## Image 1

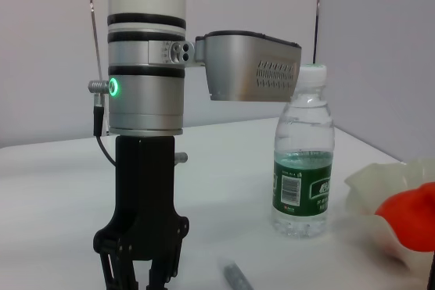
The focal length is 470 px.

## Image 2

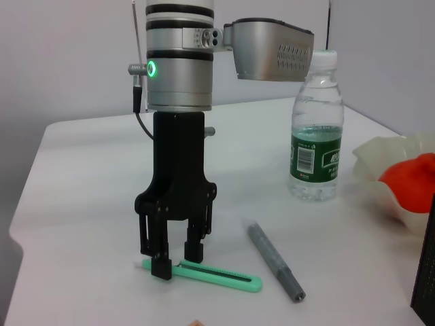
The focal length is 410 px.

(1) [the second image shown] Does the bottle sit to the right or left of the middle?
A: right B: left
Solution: A: right
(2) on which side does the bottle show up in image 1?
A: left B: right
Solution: B: right
